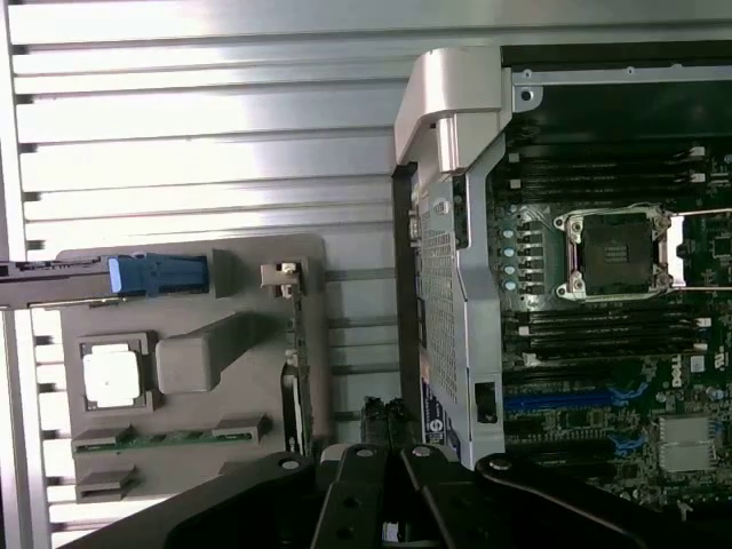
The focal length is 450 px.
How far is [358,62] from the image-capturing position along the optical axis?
37.3 centimetres

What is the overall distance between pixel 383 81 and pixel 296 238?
15.0 centimetres

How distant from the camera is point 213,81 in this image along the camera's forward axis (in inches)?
14.61

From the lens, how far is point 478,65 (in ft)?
0.68

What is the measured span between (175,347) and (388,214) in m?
0.21

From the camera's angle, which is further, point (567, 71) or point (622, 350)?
point (622, 350)

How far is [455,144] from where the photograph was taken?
0.21m

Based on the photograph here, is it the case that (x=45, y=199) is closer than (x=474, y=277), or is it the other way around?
(x=474, y=277)

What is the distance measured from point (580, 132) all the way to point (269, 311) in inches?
10.98

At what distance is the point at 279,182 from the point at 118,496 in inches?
11.09

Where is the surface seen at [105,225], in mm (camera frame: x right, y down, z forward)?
(-216, -45, 373)

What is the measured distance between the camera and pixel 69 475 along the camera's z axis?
0.38 meters

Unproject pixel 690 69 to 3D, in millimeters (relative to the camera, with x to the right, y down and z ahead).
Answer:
(157, -101, 214)

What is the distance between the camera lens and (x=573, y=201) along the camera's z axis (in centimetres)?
36.3

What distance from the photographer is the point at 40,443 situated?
1.231 feet

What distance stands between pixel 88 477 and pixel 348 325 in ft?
0.80

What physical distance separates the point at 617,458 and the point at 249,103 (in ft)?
1.39

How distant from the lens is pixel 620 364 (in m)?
0.37

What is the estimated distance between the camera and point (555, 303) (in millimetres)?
366

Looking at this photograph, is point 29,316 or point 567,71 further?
point 29,316

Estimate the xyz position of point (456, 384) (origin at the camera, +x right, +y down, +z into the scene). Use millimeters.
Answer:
(49, 56, 238)
